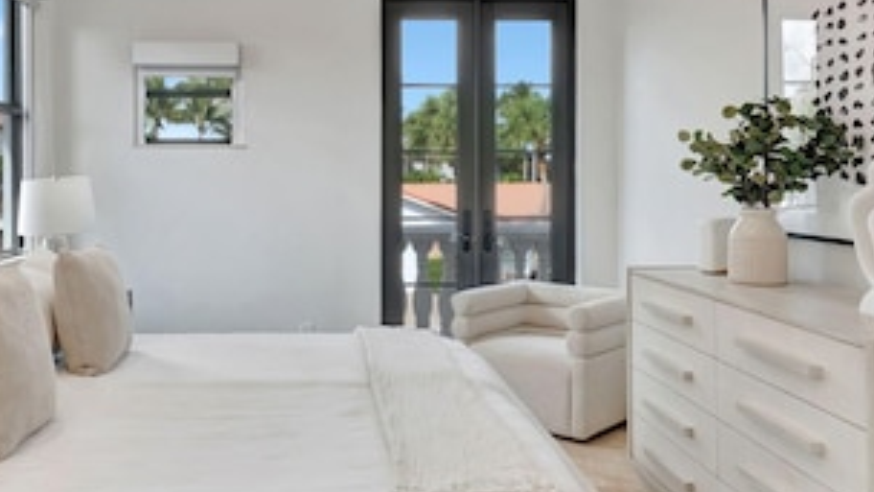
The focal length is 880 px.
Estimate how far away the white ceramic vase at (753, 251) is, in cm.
291.6
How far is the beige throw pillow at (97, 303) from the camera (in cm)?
265.4
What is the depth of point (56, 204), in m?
3.80
